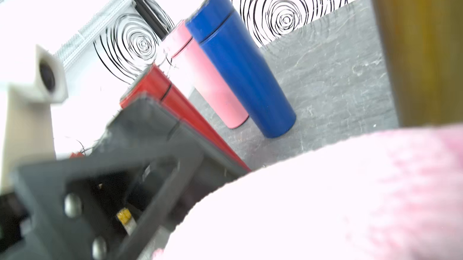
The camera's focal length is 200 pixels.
Prompt: depth from camera for the dark cylinder located at (216, 27)
Options: 10 inches | 14 inches
Response: 10 inches

Prompt: how long is the dark cylinder located at (216, 27)
Options: 18 inches | 8 inches
Response: 8 inches

